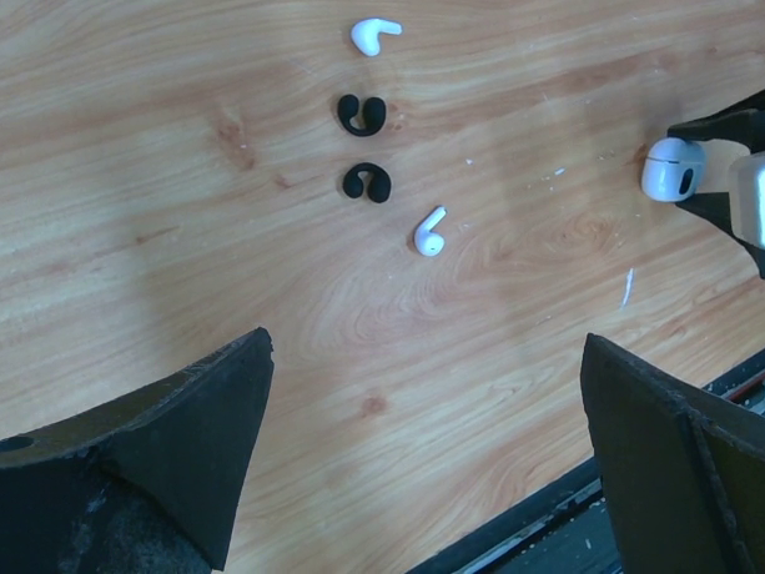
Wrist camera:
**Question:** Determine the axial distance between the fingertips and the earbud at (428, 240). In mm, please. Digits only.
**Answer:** 141

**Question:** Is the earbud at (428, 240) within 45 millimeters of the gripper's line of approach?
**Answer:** no

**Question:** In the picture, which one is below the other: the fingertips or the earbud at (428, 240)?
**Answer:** the fingertips

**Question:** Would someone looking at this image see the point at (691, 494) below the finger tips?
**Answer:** yes

